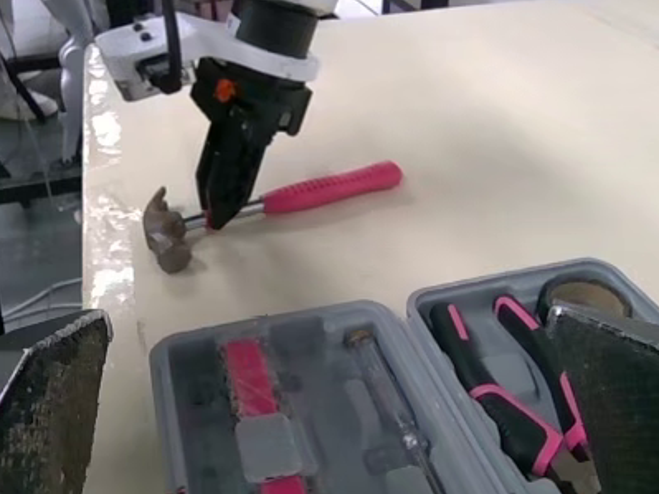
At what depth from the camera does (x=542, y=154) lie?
1.681 feet

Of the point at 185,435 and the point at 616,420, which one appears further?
the point at 185,435

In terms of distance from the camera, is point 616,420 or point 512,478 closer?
point 616,420

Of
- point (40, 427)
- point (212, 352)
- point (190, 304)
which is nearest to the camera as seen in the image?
point (40, 427)

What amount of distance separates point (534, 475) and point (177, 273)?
22.6 cm

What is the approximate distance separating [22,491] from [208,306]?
0.298m

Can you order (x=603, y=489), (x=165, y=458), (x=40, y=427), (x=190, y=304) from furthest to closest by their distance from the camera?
(x=190, y=304) → (x=165, y=458) → (x=603, y=489) → (x=40, y=427)

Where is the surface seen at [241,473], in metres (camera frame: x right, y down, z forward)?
(-0.036, 0.091, 0.253)

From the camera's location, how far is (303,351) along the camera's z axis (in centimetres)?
30.7

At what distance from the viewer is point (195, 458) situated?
25.5cm

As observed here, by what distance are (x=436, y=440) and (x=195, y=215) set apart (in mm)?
232

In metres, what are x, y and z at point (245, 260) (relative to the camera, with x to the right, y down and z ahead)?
(-0.053, 0.008, 0.393)

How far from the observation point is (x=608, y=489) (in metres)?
0.089

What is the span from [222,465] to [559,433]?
0.138 metres

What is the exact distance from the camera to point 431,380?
11.07 inches

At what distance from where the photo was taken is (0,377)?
65mm

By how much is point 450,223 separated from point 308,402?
19.3 cm

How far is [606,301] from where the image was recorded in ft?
1.106

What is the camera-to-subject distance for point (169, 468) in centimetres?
23.9

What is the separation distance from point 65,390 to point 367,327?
0.794ft

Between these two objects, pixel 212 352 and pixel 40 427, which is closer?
pixel 40 427

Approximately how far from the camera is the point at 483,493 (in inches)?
9.32

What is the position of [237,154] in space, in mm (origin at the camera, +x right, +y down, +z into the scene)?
(-55, -54, 377)
